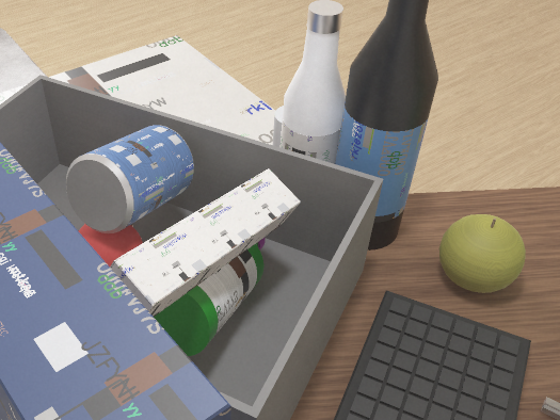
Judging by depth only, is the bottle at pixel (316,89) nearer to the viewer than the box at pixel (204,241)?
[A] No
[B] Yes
A

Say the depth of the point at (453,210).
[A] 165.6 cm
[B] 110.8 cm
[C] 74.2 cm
C

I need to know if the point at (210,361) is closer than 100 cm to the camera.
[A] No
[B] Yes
B

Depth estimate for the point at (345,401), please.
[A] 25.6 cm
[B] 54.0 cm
B

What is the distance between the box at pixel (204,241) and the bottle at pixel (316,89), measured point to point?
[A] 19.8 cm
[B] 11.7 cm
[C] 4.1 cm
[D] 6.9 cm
A

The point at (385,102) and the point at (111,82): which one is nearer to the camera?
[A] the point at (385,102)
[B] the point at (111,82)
A

